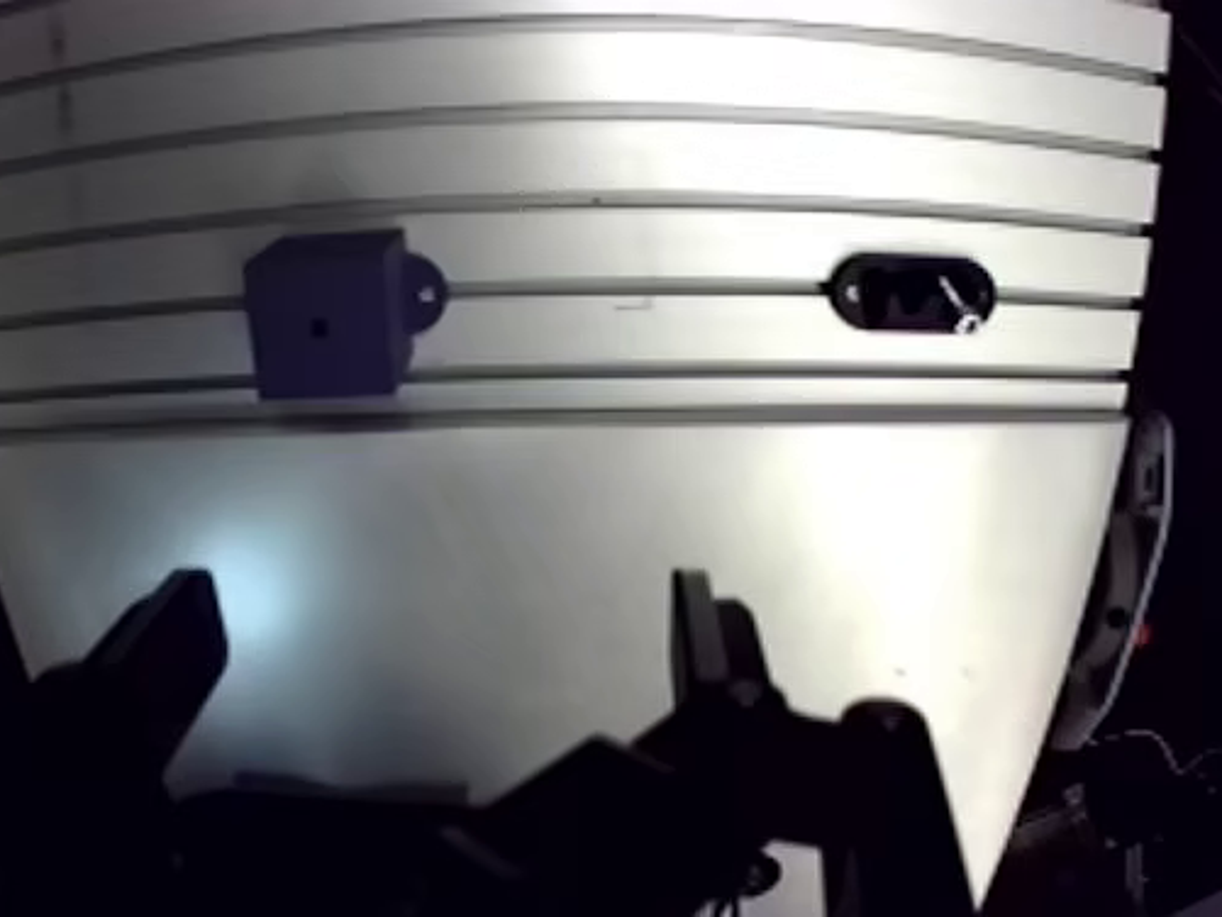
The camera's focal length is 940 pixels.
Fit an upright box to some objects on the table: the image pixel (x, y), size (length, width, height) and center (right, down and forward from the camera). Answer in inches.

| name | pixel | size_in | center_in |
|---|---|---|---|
| black oval plastic part | [869, 291] | [4.1, 1.6, 1.1] | [6.9, -3.7, 20.3] |

